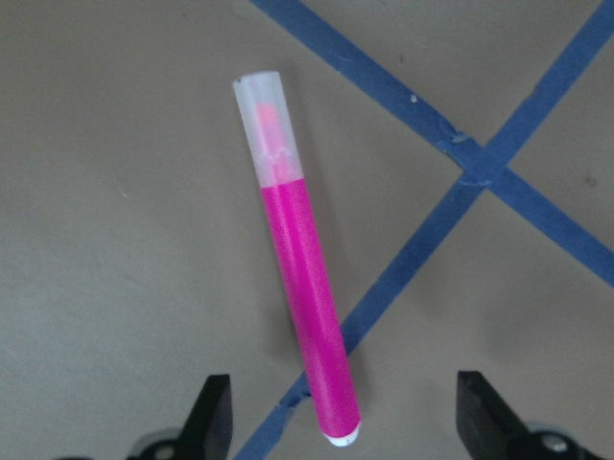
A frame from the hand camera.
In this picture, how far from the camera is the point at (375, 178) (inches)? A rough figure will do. 6 inches.
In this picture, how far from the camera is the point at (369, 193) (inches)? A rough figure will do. 6 inches.
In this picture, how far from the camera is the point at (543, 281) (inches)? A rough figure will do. 6 inches.
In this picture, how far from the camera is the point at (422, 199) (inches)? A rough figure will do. 6 inches.
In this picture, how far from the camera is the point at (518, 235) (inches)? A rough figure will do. 6 inches.
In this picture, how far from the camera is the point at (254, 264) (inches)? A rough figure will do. 6 inches.
